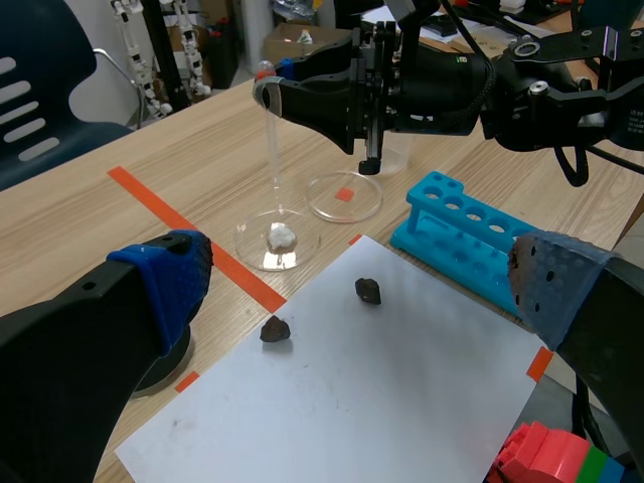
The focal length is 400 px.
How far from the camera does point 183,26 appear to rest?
1.77 meters

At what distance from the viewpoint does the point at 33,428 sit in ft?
0.20

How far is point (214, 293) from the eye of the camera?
0.38m

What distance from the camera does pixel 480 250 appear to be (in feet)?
1.32

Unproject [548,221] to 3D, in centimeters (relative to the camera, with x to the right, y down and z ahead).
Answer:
(25.8, -3.1, 45.3)

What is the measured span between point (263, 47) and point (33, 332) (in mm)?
2441

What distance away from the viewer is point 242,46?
2.33m

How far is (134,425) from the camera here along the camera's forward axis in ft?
0.99

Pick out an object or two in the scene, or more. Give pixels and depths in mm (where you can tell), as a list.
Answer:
- white mineral (283, 236): 422 mm
- dish (303, 247): 425 mm
- dropper (270, 151)

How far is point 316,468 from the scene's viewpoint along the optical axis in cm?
28.2

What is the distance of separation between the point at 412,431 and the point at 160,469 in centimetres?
18.6

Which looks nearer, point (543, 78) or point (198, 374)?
point (543, 78)

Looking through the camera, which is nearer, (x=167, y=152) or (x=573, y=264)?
(x=573, y=264)

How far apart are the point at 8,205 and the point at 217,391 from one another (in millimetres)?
372

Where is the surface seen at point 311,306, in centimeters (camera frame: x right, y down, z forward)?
(-1.3, 5.5, 37.5)

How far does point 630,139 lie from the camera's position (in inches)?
9.84

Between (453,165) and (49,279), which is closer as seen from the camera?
(49,279)

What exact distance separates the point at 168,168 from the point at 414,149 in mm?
334
